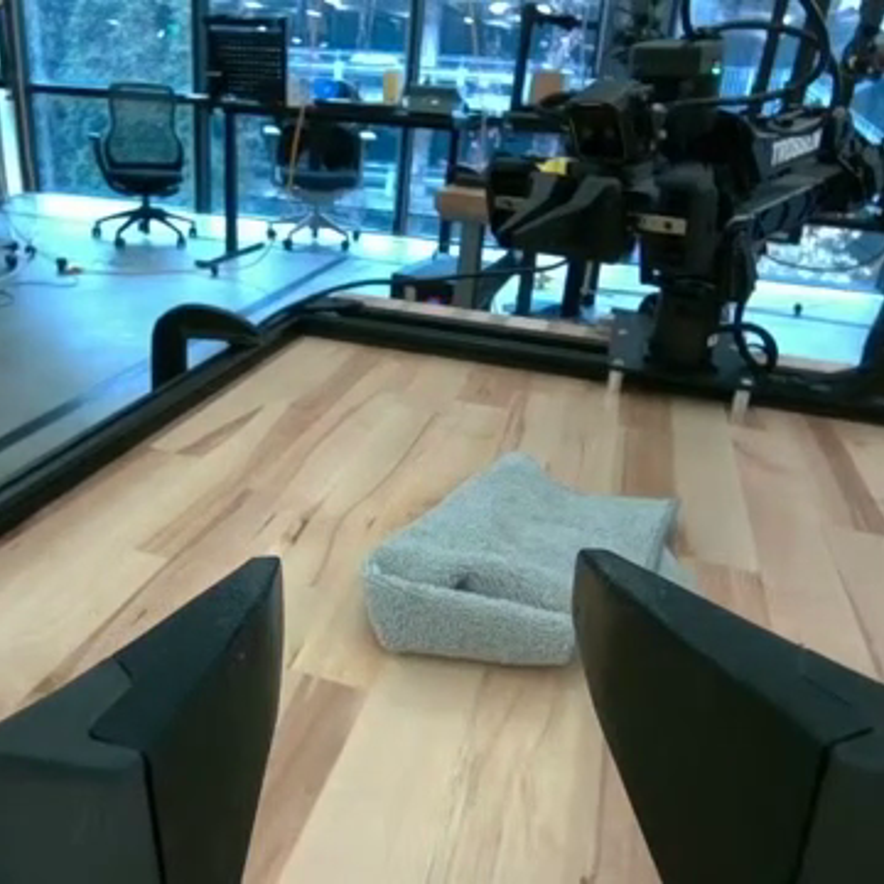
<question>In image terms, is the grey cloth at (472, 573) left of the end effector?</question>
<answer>No.</answer>
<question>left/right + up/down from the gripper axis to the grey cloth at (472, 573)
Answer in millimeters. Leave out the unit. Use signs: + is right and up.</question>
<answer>(45, -124)</answer>
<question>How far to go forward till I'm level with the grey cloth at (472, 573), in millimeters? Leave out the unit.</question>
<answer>230</answer>
